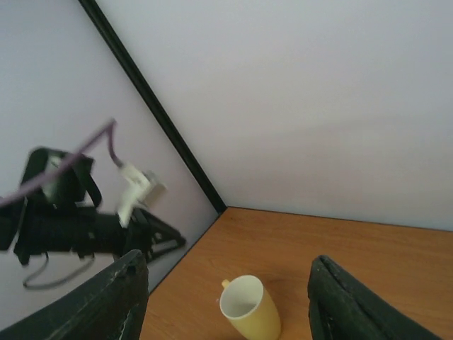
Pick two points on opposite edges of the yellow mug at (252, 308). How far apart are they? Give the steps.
Real span: about 7.6 cm
Opposite edges: (229, 320), (271, 299)
Span in pixels = sqrt((271 - 229)^2 + (320 - 299)^2) = 47 px
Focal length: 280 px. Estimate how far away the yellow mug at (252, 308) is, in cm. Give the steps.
Distance from the camera = focal length * real span / span in pixels = 280 * 7.6 / 47 = 45.3 cm
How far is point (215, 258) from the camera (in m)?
0.743
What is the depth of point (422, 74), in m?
0.372
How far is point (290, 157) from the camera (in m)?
0.629
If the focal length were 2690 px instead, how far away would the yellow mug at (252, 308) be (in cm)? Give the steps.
Distance from the camera = focal length * real span / span in pixels = 2690 * 7.6 / 47 = 435.0 cm
